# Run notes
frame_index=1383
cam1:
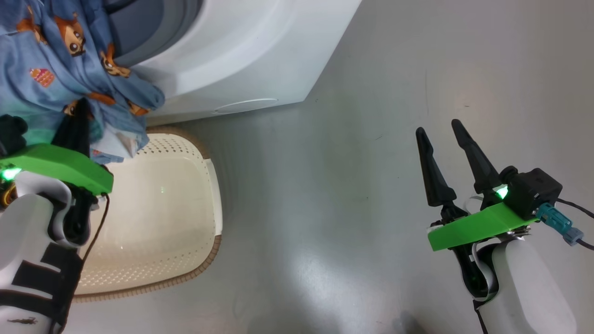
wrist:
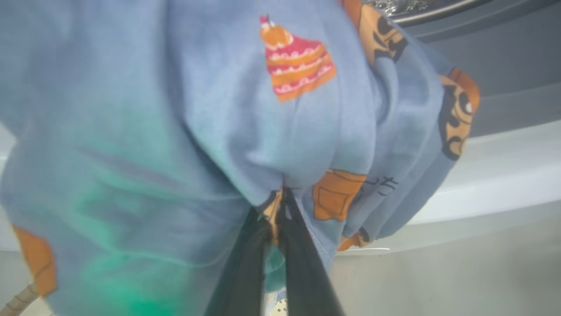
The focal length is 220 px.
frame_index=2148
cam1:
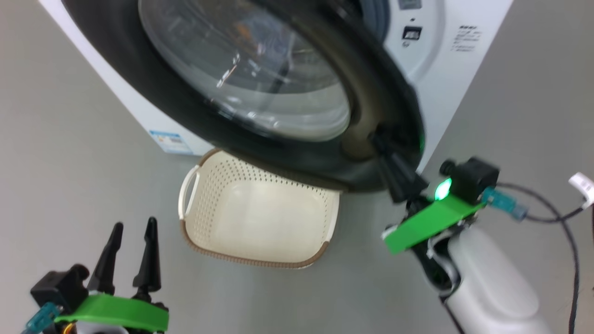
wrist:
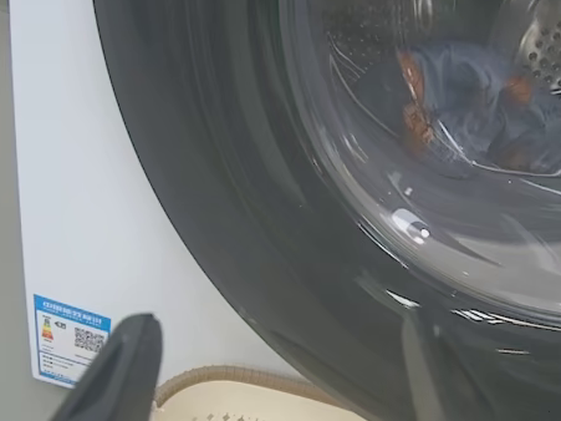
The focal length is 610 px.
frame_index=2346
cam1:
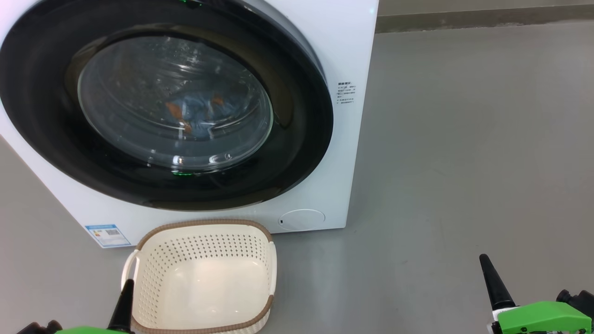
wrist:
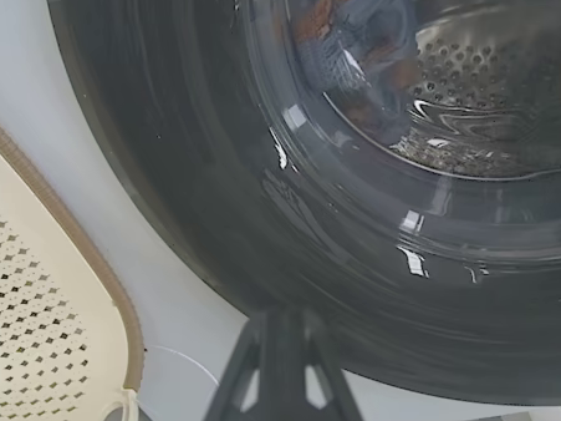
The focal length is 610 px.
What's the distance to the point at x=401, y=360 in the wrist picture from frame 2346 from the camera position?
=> 0.386 m.
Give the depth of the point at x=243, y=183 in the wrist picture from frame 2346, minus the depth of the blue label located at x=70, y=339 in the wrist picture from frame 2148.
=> -0.142 m.
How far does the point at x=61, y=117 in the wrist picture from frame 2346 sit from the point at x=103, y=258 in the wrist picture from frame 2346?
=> 0.112 m.
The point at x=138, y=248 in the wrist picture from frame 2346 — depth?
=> 0.431 m.
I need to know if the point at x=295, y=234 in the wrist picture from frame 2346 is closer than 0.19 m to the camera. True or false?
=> False.
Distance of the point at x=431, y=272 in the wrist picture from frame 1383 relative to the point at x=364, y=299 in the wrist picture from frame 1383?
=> 0.173 m.
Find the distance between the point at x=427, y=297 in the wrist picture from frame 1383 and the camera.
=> 0.380 m.
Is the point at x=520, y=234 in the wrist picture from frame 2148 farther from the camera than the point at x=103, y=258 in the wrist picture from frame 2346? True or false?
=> False.
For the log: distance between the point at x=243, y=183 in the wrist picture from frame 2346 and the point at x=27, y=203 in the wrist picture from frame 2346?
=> 0.158 m.
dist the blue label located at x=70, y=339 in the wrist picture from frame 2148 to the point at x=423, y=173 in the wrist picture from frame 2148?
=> 0.304 m.
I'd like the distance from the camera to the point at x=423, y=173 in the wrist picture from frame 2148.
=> 0.397 m.
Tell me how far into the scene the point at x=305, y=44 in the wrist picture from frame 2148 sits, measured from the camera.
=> 0.337 m.
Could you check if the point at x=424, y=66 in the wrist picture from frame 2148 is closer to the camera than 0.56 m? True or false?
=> True.
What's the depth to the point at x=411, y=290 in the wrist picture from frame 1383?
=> 0.377 m.
